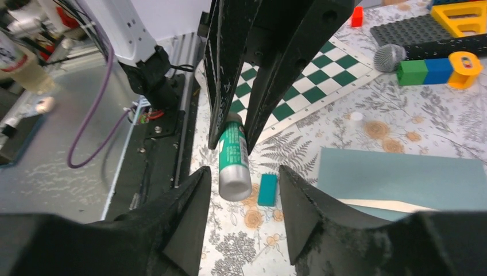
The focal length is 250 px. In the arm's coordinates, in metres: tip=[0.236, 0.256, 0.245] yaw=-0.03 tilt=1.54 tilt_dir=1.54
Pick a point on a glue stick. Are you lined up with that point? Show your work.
Glue stick: pixel (234, 180)
Going straight down, the gripper lands at: (244, 171)
Gap right in the picture ~ -0.005 m
Gap up in the picture ~ -0.009 m
Picture right, in the arm's axes = (cos(yaw), sin(yaw)) = (cos(-0.03), sin(-0.03)) = (1.000, -0.030)
Picture up, in the arm's axes = (-sin(yaw), cos(yaw)) = (0.030, 1.000)
Move = gap right * picture right + gap up * picture up = -0.005 * (1.000, -0.030) + (-0.009) * (0.030, 1.000) = (-0.005, -0.009) m
Goal = tip + move = (0.236, 0.256) + (-0.005, -0.009) = (0.231, 0.247) m
Length of the move = sqrt((-0.005)**2 + (-0.009)**2) = 0.010 m
Lined up (within 0.02 m)? 0.010 < 0.02, so yes
